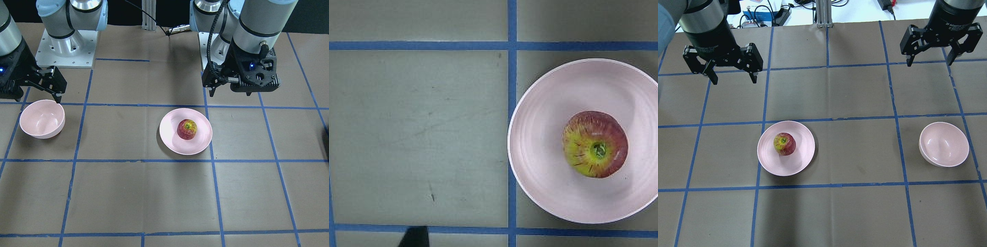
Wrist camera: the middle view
Relative to the end effector, the apple located at (595, 145) falls on the right.
The separation between the fingertips and the plate located at (538, 169) measures 32.5 centimeters.
